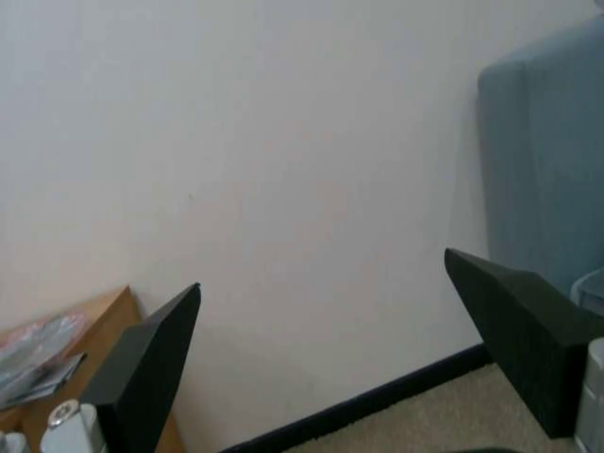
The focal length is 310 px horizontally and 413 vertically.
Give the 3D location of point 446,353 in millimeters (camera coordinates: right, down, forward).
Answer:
(376, 247, 796)

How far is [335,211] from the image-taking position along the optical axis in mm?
695

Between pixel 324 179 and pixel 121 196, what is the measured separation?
1.431 feet

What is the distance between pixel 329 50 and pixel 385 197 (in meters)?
0.270

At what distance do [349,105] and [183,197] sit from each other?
0.386m

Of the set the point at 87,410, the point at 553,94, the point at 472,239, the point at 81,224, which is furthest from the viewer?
the point at 472,239

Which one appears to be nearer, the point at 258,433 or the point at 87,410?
the point at 87,410

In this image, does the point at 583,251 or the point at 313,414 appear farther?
the point at 313,414

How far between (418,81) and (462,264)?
632 mm

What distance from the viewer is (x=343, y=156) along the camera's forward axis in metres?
0.674

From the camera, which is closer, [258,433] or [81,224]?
[81,224]

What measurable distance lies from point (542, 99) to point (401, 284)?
1.284ft

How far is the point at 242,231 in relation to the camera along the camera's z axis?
0.682 meters

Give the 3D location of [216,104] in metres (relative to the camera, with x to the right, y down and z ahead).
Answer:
(-0.178, -0.190, 0.628)

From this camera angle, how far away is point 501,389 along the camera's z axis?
75.6 cm

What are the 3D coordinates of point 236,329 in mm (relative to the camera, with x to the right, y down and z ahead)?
(-158, 181, 723)

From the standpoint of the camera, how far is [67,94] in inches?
23.46

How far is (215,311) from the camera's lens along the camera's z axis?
0.709 meters

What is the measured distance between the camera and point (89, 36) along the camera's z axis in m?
0.581

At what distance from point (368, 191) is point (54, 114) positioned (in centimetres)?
65.9

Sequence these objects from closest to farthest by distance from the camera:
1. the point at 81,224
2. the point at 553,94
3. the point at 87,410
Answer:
the point at 87,410 < the point at 553,94 < the point at 81,224

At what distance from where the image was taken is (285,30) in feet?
2.018

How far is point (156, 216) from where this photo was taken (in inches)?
25.86
